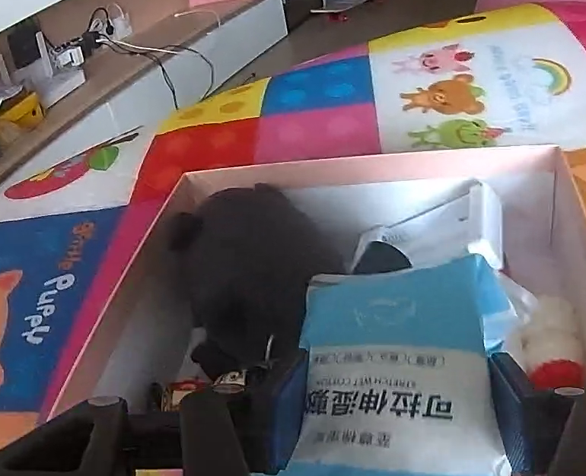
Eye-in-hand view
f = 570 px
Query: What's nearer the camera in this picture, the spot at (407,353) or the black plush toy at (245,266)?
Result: the spot at (407,353)
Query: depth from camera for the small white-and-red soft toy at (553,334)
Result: ~20.4 cm
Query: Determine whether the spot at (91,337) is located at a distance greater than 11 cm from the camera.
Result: yes
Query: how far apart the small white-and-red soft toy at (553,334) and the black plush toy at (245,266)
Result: ~12.8 cm
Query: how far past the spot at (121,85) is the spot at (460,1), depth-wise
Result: ~81.9 cm
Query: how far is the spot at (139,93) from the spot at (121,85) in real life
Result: ~6.9 cm
